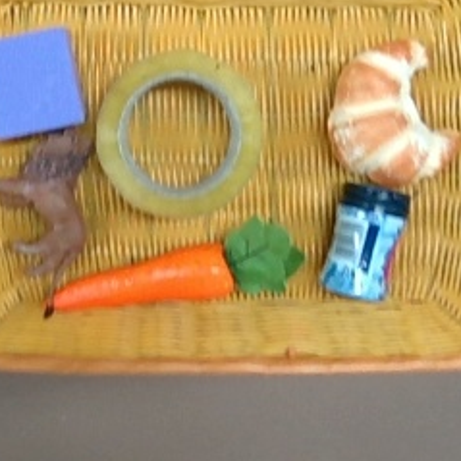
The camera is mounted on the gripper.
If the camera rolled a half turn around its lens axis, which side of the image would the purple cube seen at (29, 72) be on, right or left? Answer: right
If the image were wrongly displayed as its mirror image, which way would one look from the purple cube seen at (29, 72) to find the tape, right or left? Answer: left
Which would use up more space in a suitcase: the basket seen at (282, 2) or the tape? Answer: the basket
